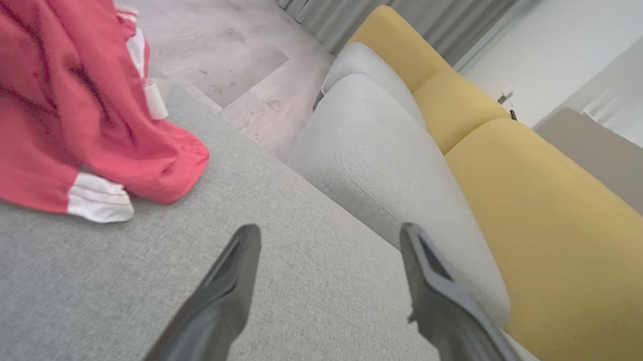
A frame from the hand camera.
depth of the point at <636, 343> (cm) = 63
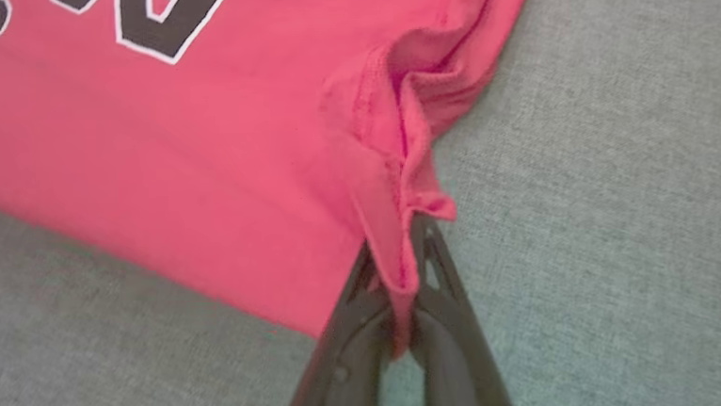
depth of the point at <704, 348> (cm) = 14
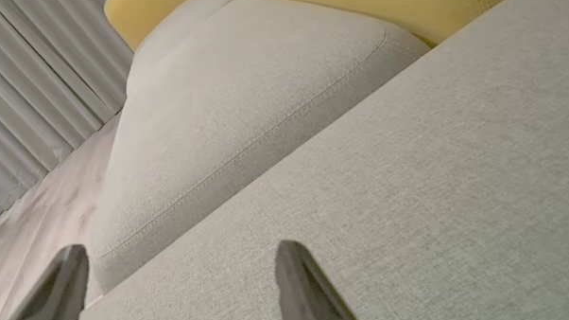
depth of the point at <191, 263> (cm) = 37
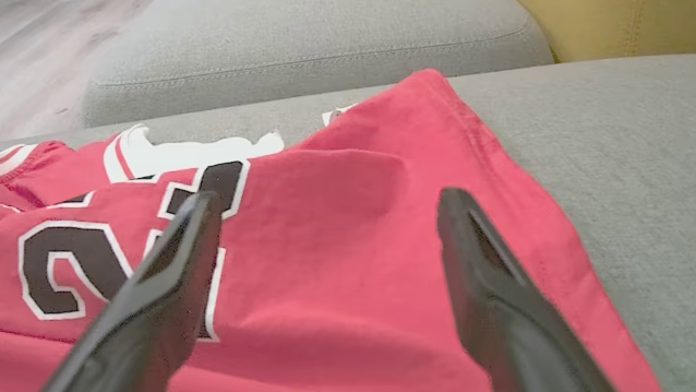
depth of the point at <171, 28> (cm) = 65
